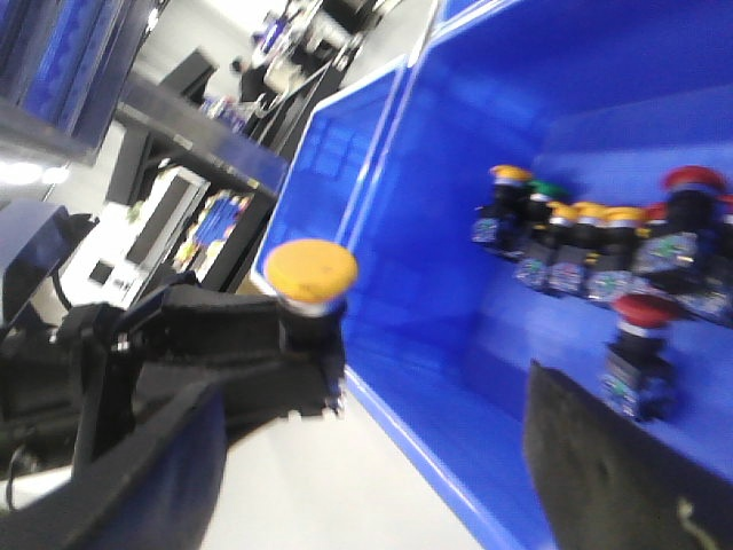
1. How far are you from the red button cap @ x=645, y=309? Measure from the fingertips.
281mm.
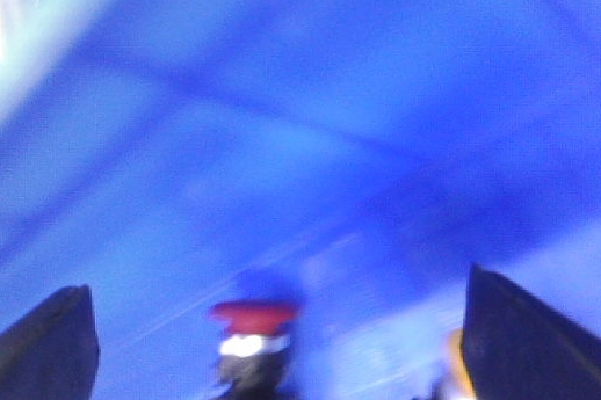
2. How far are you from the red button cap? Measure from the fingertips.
128mm.
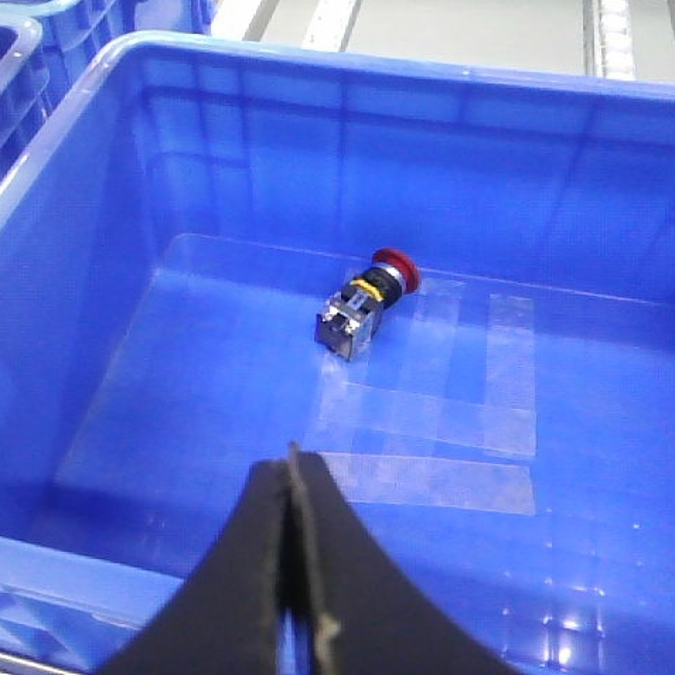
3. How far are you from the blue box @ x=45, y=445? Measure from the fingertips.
314mm.
